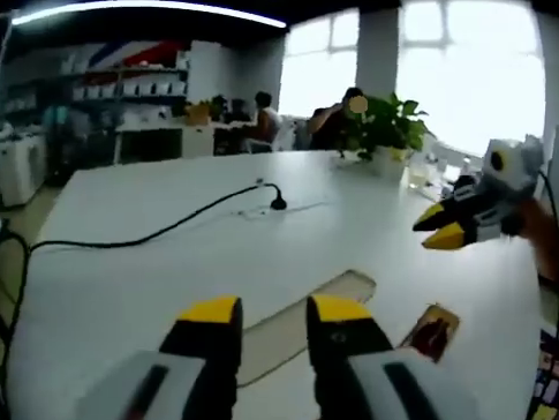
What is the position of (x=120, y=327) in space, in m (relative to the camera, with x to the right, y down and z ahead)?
(-0.174, 0.134, 0.200)

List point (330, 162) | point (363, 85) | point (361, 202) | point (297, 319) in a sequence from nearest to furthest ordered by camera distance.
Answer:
1. point (297, 319)
2. point (361, 202)
3. point (330, 162)
4. point (363, 85)

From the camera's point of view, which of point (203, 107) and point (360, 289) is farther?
point (203, 107)

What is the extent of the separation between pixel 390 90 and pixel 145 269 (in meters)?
2.79

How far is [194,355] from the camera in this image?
7.3 centimetres

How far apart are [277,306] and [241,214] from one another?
264mm

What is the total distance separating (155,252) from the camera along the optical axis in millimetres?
341

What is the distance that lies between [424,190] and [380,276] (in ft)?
2.08

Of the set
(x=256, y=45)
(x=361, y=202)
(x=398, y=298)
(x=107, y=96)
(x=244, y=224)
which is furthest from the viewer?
(x=256, y=45)

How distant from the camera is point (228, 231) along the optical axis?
17.07 inches

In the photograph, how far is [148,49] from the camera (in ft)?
11.15

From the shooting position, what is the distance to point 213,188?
24.91 inches

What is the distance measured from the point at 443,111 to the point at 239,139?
2.43 meters

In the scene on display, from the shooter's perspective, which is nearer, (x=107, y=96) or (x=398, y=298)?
(x=398, y=298)

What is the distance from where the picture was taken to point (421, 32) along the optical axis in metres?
1.72

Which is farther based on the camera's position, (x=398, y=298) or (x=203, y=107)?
(x=203, y=107)

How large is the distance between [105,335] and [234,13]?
151.30 inches

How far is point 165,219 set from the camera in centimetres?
44.1

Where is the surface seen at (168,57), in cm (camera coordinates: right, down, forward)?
(-221.1, -297.0, 368.7)

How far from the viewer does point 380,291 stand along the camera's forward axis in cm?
30.3

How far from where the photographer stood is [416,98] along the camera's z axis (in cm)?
204.8

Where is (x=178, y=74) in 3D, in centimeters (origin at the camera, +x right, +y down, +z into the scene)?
(-199.5, -260.0, 385.1)

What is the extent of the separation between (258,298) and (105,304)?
0.646 ft
